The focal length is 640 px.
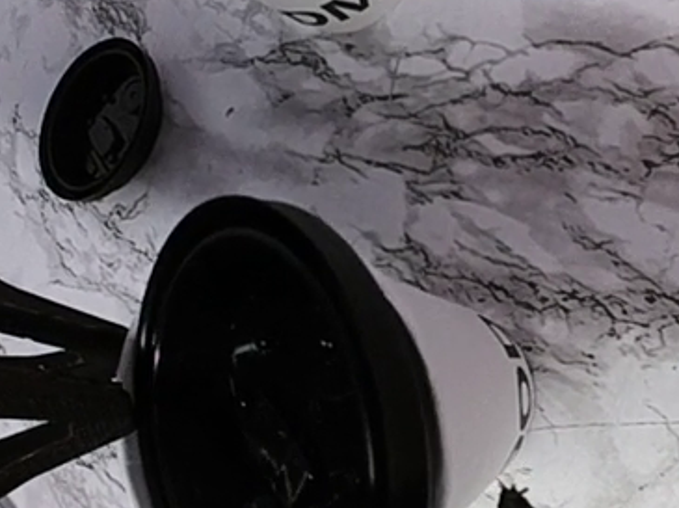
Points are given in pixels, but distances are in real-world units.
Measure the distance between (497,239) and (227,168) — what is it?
0.13m

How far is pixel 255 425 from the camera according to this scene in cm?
13.7

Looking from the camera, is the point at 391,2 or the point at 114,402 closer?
the point at 114,402

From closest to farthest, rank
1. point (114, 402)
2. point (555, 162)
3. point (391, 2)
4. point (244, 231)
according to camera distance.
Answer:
point (244, 231) → point (114, 402) → point (555, 162) → point (391, 2)

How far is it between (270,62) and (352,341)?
211mm

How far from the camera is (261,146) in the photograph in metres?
0.28

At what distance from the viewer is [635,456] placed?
0.615 ft

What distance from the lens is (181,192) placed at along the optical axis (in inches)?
11.90

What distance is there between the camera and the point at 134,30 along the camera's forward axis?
34.1 cm

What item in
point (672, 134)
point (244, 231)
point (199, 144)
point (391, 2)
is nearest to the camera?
point (244, 231)

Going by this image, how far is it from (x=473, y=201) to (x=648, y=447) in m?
0.11

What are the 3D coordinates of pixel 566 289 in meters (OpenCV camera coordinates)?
(0.076, 0.013, 0.206)

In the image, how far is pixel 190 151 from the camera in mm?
303

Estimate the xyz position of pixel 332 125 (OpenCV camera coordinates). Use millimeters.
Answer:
(-3, -53, 262)

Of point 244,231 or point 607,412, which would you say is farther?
point 607,412

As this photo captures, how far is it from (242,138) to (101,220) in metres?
0.10

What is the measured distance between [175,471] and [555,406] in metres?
0.13

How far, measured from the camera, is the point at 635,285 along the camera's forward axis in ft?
0.64

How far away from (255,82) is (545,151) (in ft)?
0.46

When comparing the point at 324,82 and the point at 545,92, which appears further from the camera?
the point at 324,82

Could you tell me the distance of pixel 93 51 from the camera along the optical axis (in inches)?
12.83

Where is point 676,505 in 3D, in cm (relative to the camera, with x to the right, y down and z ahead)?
(10.7, 8.4, 17.8)

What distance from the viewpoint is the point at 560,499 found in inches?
7.80
